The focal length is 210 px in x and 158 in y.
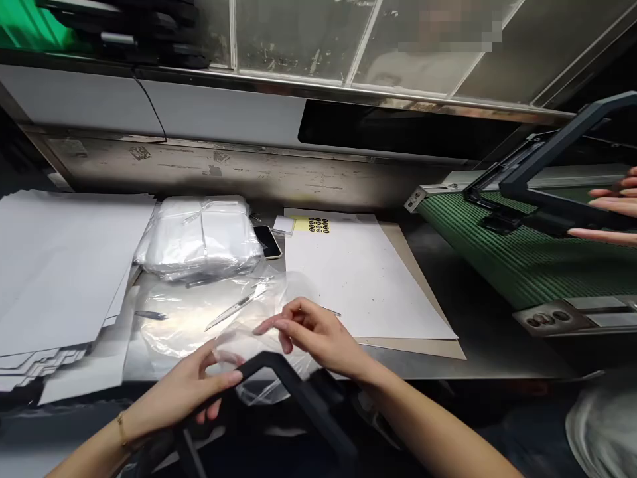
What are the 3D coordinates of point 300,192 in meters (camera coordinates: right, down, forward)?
(-0.057, -0.190, 0.649)

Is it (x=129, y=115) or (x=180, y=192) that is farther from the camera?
(x=180, y=192)

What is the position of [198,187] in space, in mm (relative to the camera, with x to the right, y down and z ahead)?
(-356, -206, 559)

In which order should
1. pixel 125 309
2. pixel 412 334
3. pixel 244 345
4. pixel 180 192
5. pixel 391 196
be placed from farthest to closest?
pixel 391 196 → pixel 180 192 → pixel 412 334 → pixel 125 309 → pixel 244 345

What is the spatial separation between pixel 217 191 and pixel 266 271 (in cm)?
36.4

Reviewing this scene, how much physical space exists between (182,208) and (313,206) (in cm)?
39.5

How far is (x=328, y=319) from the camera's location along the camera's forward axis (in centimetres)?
21.4

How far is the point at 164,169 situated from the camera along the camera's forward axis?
48.9cm

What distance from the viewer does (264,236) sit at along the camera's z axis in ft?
1.823

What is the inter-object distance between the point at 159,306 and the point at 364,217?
2.185ft

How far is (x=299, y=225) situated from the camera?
64.3 centimetres

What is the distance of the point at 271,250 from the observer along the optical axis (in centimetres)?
52.0

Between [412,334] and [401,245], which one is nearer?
[412,334]

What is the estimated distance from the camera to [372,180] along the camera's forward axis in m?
0.662

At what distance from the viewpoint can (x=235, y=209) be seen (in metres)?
0.517

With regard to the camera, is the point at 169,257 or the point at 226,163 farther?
the point at 226,163

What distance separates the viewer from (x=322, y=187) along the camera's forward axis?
2.114 feet

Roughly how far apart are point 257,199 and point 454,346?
638 millimetres

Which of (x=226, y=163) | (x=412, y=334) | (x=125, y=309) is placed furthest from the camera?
(x=226, y=163)

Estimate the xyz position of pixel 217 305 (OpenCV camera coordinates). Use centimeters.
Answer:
(-19.5, 17.2, 37.9)

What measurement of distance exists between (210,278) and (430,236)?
0.682 meters

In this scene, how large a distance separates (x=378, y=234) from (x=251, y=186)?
429mm

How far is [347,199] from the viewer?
693 millimetres
